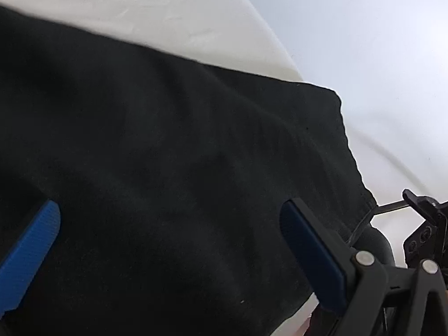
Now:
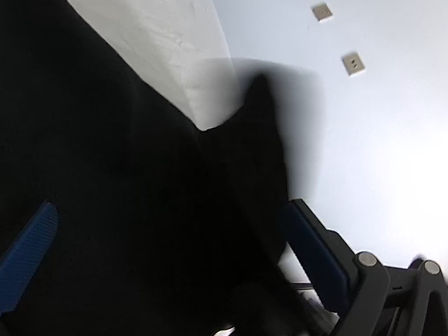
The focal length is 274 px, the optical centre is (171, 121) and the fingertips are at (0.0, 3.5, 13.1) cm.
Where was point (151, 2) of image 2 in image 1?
out of view
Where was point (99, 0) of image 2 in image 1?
out of view
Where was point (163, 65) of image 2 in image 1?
[159, 22]
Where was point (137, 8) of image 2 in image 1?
out of view
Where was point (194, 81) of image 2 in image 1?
[201, 27]
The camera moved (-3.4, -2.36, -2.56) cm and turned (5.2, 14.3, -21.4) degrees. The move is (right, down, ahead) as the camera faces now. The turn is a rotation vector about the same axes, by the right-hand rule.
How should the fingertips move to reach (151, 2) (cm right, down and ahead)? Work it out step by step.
Match in image 1: out of view, so can't triangulate
Depth: about 31.2 cm
Right of the camera: about -2.4 cm
Down from the camera: about -14.6 cm
From the fingertips = (right, down, depth) - fingertips = (-2.4, -14.6, 31.2) - (0.0, 3.5, 13.1) = (-2.4, -18.1, 18.1) cm
Would closing now pinch that exact spot? no
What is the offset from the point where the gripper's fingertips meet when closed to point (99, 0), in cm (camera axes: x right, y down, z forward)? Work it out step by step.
Match in image 1: out of view, so can't triangulate
Depth: about 22.3 cm
Right of the camera: about -6.5 cm
Down from the camera: about -10.9 cm
From the fingertips = (right, down, depth) - fingertips = (-6.5, -10.9, 22.3) - (0.0, 3.5, 13.1) = (-6.5, -14.4, 9.2) cm
Would closing now pinch that exact spot? no
